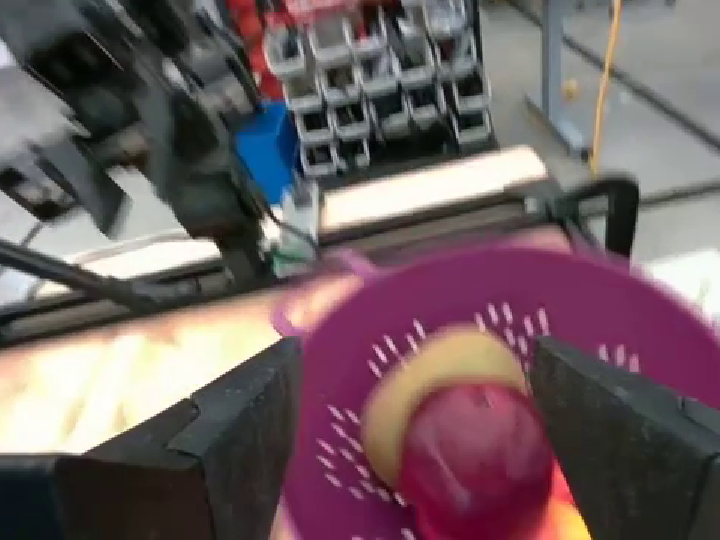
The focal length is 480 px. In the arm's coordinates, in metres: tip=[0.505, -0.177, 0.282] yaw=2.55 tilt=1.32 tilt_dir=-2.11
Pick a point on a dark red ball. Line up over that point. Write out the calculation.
Dark red ball: pixel (474, 441)
Spot straight below the gripper: (436, 451)
Error right in the picture ≈ 0.010 m
Error up in the picture ≈ -0.001 m
Picture right, in the arm's axes = (cos(yaw), sin(yaw)) = (cos(2.55), sin(2.55)) = (-0.830, 0.558)
Picture up, in the arm's axes = (-sin(yaw), cos(yaw)) = (-0.558, -0.830)
Move = error right × picture right + error up × picture up = 0.010 × (-0.830, 0.558) + (-0.001) × (-0.558, -0.830) = (-0.008, 0.006) m
New position = tip + move = (0.505, -0.177) + (-0.008, 0.006) = (0.497, -0.171) m
Distance to move = √((-0.008)² + 0.006²) = 0.010 m
Already lined up (within 0.02 m)? 0.010 < 0.02, so yes
